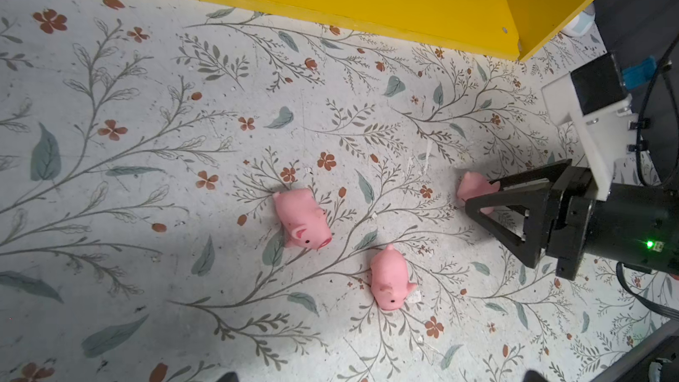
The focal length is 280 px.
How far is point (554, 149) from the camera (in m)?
0.41
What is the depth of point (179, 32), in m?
0.22
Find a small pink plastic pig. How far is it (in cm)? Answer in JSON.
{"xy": [302, 218], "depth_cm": 19.9}
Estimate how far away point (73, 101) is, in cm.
18.3
